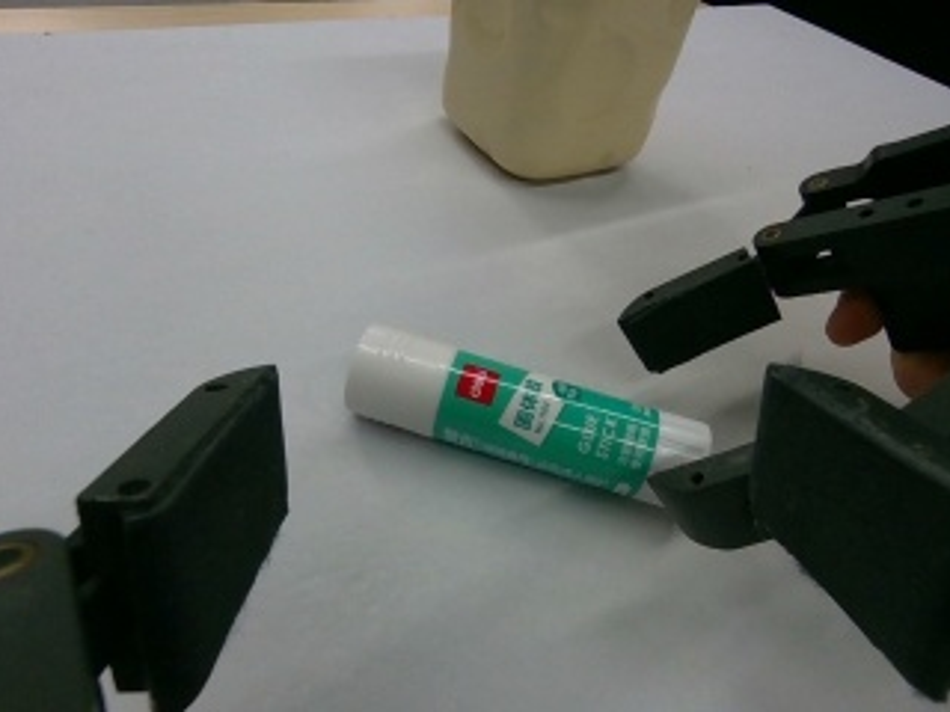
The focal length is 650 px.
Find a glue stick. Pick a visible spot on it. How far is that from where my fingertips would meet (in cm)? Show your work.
Where the fingertips would meet: pixel (523, 399), depth ≈ 11.4 cm
Glue stick: pixel (431, 390), depth ≈ 17.0 cm
Forward = object depth − fingertip depth = 17.0 − 11.4 = 5.6 cm
Right of the fingertips ≈ -1.9 cm
Down from the fingertips ≈ 0.1 cm
Total distance = √(forward² + right² + down²) = √(5.6² + (-1.9)² + 0.1²) = 5.9 cm
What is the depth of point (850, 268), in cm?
16.5
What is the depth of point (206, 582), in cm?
7.2
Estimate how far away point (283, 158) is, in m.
0.28
